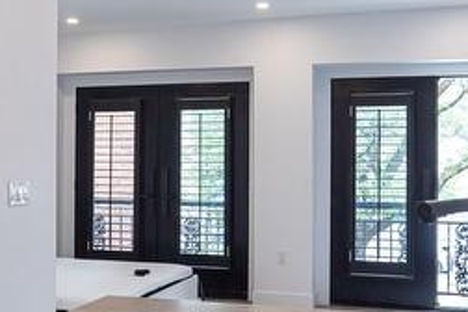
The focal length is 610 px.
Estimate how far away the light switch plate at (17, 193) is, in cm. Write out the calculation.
Endpoints: (18, 180), (18, 206)
Physical size ~ 12.9 cm
Size in pixels = 206 - 180 = 26 px
Depth = focal length * physical size / size in pixels = 610 * 12.9 / 26 = 302.7 cm
